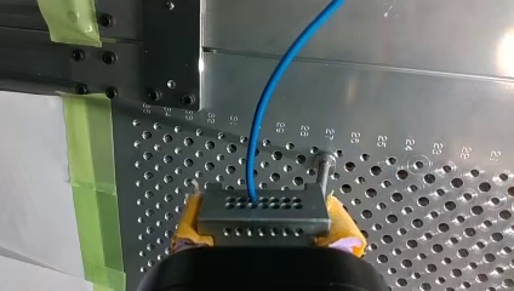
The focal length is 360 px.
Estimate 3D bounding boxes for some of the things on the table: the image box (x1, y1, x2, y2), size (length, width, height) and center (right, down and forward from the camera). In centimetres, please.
1. metal pin: [315, 153, 336, 199]; [1.8, 1.2, 4.7]; [5.3, 2.0, 27.7] cm

